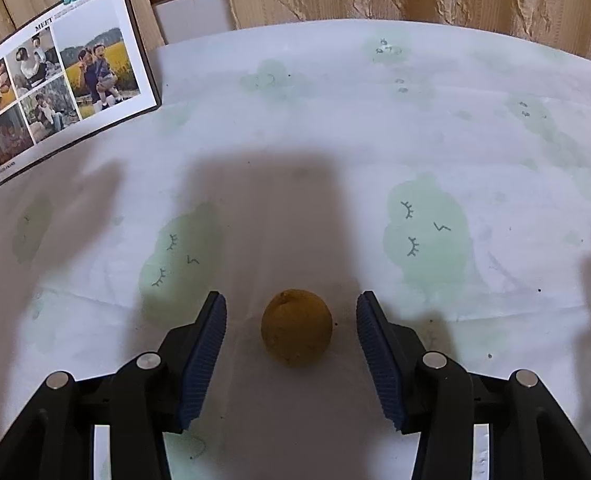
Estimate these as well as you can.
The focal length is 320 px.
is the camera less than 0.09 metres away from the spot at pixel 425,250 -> No.
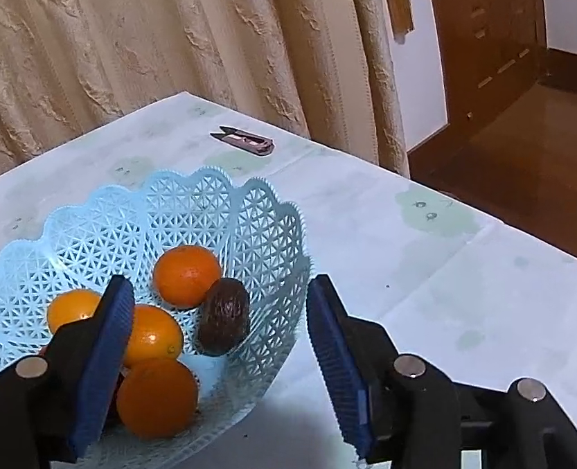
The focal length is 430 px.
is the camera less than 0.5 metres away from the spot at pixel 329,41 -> No.
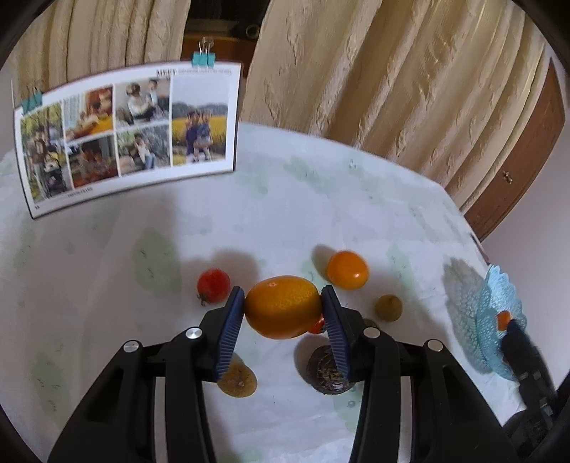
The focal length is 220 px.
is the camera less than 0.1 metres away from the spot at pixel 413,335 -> No.
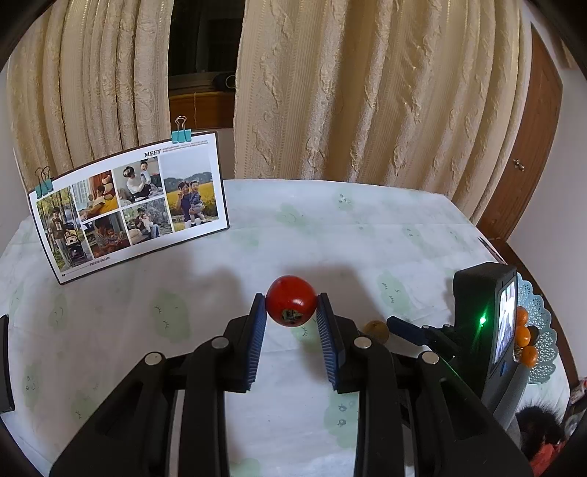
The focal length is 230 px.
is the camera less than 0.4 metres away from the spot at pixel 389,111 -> No.
